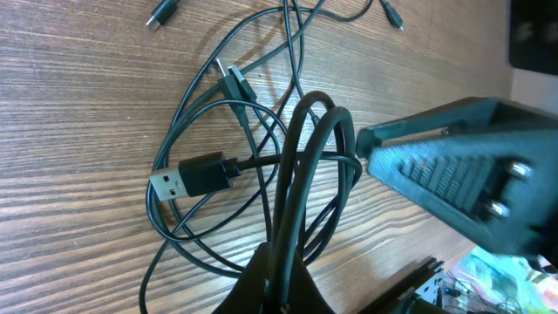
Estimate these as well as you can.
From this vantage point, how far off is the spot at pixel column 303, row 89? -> 26.6 cm.
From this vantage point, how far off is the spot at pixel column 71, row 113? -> 15.8 cm.
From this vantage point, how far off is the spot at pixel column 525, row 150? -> 12.8 cm.
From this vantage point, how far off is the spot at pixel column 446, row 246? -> 55.4 cm.
